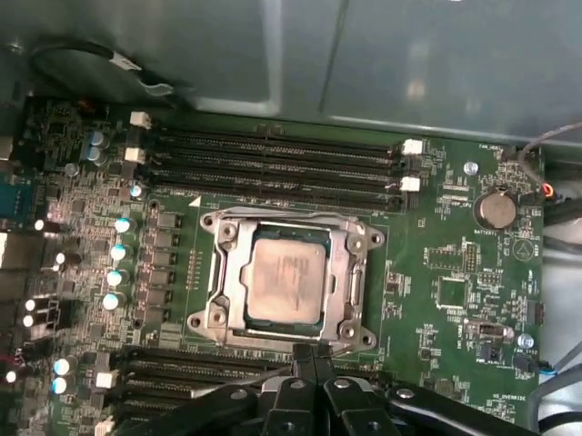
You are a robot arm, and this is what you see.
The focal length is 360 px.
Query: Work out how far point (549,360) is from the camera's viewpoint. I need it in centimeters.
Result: 20.9 cm
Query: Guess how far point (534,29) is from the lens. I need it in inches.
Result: 4.6 in
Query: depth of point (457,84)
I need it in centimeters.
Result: 15.6 cm
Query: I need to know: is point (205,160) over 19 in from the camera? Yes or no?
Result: no
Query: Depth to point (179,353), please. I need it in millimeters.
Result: 192 mm
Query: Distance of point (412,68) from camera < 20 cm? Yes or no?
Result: yes
